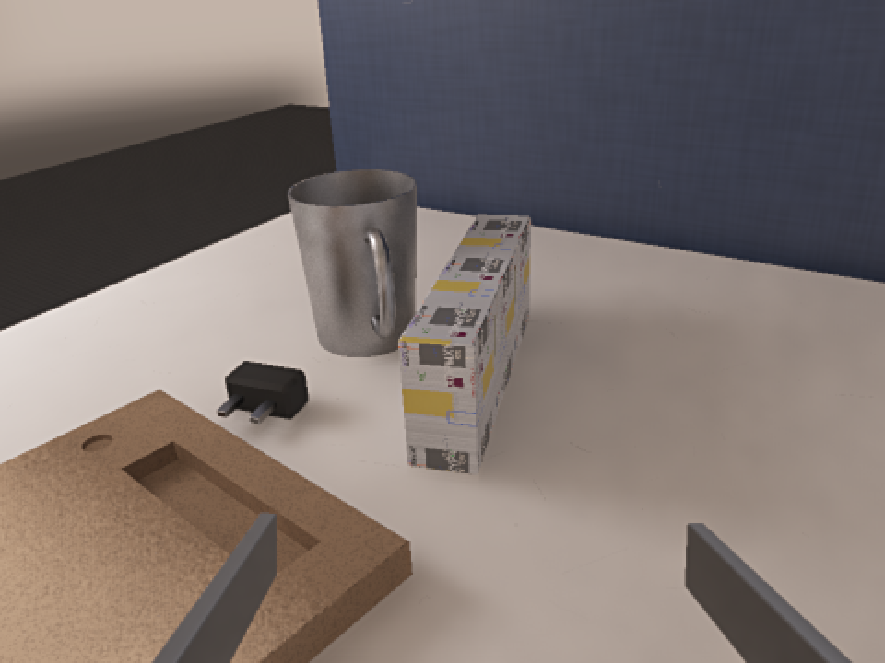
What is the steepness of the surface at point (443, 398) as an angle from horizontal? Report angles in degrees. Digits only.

90

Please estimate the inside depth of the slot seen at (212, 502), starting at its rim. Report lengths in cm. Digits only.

1.1

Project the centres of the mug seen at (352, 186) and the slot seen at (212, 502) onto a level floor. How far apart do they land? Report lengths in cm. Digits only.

20.7

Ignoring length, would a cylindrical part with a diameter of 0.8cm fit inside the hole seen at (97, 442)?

Yes.

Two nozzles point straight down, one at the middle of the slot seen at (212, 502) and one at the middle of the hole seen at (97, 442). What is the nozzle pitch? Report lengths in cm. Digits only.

9.1

